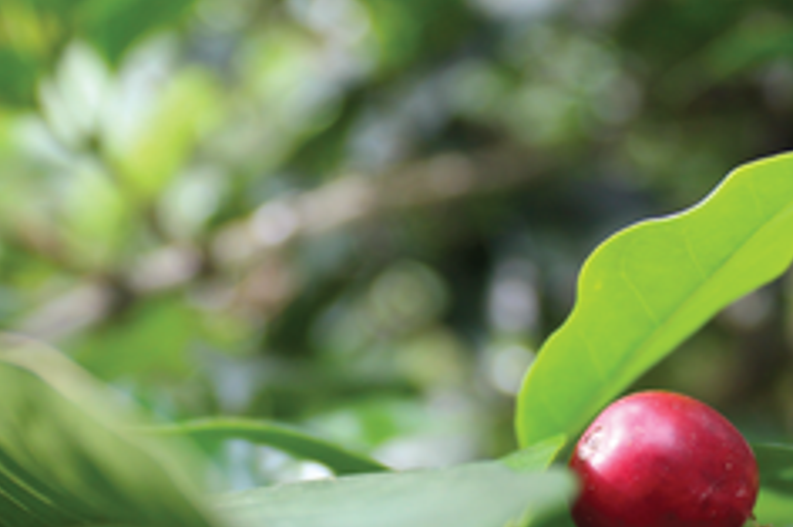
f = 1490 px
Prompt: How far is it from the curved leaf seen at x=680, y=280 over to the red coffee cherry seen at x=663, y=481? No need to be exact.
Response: Approximately 2 centimeters.

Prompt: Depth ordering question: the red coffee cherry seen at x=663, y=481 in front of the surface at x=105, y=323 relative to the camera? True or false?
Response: True.

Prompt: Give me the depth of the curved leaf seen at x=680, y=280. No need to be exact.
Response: Approximately 14 centimeters.

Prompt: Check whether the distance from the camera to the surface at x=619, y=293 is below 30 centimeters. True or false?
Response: True.

